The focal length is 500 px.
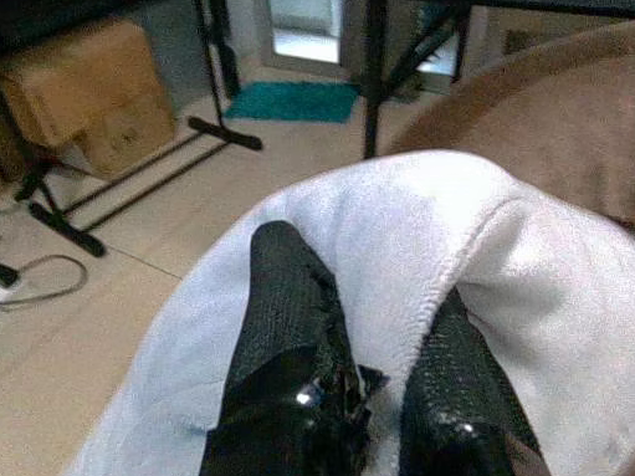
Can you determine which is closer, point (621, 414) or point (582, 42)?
point (621, 414)

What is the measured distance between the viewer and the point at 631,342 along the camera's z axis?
0.351 ft

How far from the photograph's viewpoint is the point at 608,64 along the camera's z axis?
49.7 cm

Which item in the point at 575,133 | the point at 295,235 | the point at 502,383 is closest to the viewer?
the point at 502,383

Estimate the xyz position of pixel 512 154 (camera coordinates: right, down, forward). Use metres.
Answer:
(0.192, -0.082, 0.495)

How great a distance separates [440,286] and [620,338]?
64mm

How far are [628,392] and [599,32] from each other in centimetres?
54.1

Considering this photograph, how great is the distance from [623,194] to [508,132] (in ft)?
0.422

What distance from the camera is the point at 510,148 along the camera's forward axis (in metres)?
0.495

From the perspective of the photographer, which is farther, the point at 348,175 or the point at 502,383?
the point at 348,175

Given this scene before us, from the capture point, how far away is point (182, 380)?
106 mm

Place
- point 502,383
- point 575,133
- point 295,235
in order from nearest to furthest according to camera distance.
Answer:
point 502,383 < point 295,235 < point 575,133

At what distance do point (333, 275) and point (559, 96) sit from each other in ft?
1.667

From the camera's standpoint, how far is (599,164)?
0.496m

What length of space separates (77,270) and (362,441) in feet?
4.526

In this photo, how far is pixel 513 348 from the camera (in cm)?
9.2

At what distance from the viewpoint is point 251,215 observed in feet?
0.388

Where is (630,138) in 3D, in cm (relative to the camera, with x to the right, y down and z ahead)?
(30.4, -9.7, 48.8)

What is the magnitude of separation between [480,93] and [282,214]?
0.477 m

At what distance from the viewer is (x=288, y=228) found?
0.091 metres

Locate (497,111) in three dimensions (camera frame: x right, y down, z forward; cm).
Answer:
(18.1, -12.7, 50.3)

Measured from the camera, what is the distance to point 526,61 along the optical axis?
525 millimetres

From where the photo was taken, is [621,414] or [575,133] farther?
[575,133]
